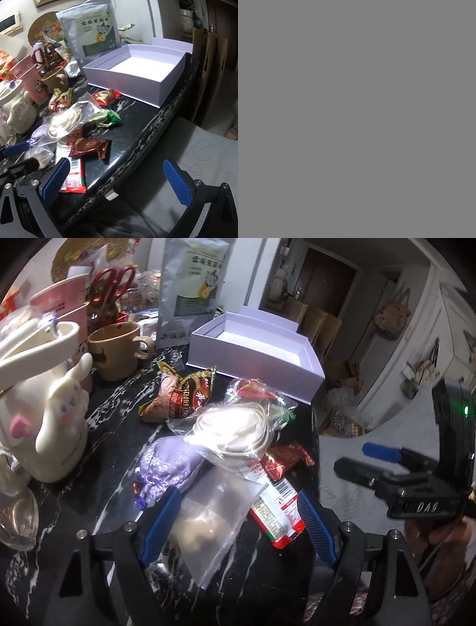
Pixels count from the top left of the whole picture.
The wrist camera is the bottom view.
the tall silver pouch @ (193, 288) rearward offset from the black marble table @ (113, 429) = 73 mm
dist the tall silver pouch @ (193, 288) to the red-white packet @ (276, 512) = 381 mm
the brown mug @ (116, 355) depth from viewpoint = 189 mm
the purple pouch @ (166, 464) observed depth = 129 mm
